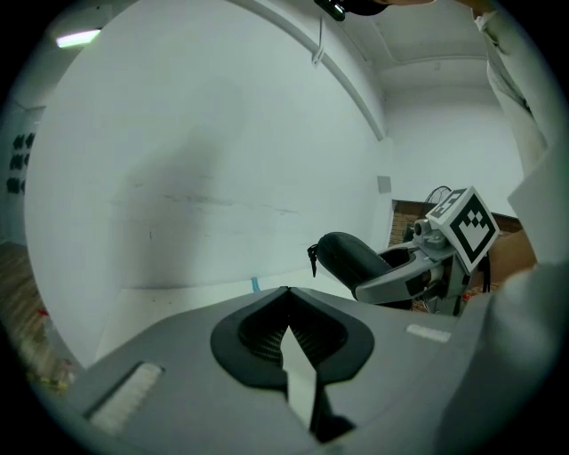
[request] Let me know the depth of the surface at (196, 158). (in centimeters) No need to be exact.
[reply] 32
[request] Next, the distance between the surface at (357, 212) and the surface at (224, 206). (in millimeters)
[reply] 994
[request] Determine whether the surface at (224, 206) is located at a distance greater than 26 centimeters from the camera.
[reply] yep
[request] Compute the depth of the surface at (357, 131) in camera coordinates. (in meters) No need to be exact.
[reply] 0.89
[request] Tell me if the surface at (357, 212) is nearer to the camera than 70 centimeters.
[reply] nope
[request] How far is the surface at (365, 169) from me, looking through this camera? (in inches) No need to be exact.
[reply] 41
